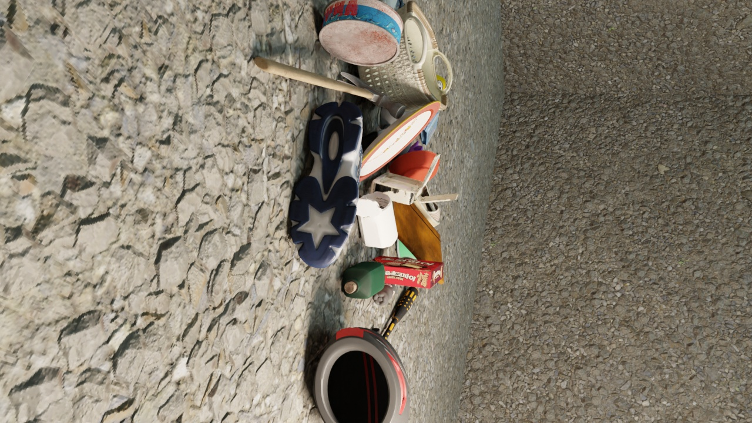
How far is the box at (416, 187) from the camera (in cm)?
116.7
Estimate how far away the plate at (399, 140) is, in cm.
103.1
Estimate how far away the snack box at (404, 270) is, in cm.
119.5
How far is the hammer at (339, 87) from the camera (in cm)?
82.9
